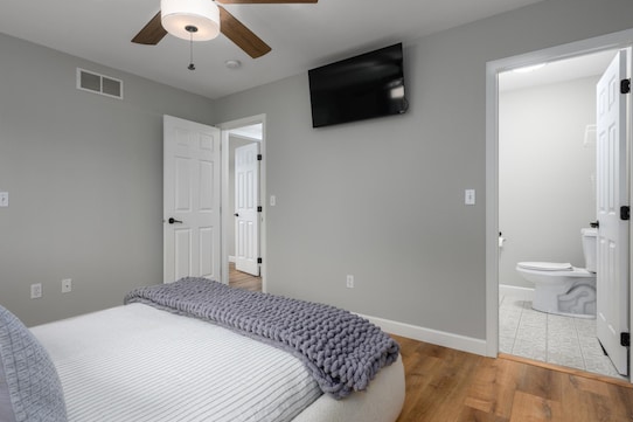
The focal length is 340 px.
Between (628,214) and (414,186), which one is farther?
(414,186)

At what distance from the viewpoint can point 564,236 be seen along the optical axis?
3858 mm

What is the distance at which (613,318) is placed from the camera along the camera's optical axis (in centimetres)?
229

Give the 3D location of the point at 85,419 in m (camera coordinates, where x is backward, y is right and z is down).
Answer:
(-0.86, -0.59, 0.53)

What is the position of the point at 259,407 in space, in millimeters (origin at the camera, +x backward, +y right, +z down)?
(-1003, -169, 578)

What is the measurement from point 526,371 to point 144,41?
3.28 m

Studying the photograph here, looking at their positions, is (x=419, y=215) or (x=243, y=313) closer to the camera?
(x=243, y=313)

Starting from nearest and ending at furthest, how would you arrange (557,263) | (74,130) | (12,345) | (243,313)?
(12,345), (243,313), (74,130), (557,263)

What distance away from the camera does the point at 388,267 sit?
116 inches

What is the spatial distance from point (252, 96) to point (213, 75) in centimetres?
52

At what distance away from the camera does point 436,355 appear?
8.19ft

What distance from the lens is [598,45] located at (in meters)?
2.10

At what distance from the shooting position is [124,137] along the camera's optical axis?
3329 millimetres

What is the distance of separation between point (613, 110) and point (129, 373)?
3.10 meters

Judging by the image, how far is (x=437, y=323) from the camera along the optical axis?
2715mm

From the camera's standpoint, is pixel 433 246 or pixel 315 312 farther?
pixel 433 246

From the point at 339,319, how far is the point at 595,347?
239cm

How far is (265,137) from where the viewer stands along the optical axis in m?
3.72

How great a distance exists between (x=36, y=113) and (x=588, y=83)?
17.8ft

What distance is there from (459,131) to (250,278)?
356cm

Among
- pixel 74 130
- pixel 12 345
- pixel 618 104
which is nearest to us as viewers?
pixel 12 345

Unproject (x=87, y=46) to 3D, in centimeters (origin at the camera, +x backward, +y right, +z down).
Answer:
(-277, -195, -140)

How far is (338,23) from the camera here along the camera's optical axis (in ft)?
8.18
